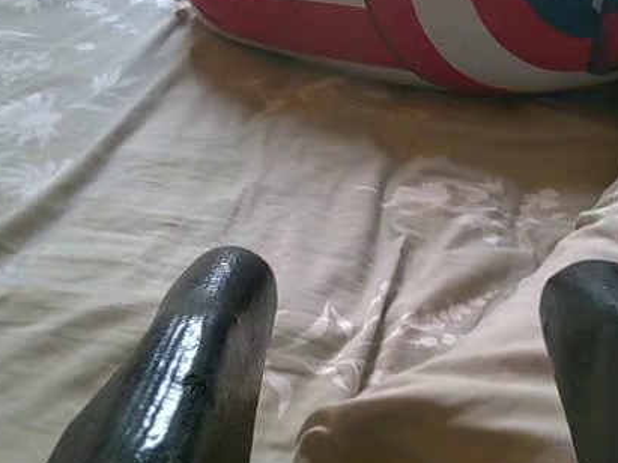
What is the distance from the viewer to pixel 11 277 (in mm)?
479

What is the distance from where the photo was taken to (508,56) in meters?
0.638

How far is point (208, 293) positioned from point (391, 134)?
59.5 centimetres

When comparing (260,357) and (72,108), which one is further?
(72,108)

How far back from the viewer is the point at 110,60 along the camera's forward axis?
2.402 feet

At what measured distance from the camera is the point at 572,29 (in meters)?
0.614

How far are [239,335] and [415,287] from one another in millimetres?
425

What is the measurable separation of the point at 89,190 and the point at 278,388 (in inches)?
10.56

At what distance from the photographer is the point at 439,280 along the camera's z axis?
1.640ft

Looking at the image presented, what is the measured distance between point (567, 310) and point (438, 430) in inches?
8.92

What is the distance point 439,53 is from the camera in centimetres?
65.3

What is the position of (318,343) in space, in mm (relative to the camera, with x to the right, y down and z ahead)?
(7, 82, 443)

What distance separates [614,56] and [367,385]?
0.471 m

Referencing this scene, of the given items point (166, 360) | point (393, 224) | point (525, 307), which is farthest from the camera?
point (393, 224)

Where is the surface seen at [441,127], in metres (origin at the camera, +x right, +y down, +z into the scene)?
(0.147, -0.116, 0.672)

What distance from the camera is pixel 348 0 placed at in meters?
0.647

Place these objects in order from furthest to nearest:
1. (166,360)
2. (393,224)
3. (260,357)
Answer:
(393,224)
(260,357)
(166,360)

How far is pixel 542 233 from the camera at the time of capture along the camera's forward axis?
561 millimetres

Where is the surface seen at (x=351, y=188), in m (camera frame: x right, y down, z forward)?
(0.041, -0.041, 0.588)

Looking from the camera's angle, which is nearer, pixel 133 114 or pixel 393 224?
pixel 393 224

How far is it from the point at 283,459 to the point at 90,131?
40.0 centimetres

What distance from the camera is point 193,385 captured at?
0.065 m

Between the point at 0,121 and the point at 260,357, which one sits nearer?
the point at 260,357
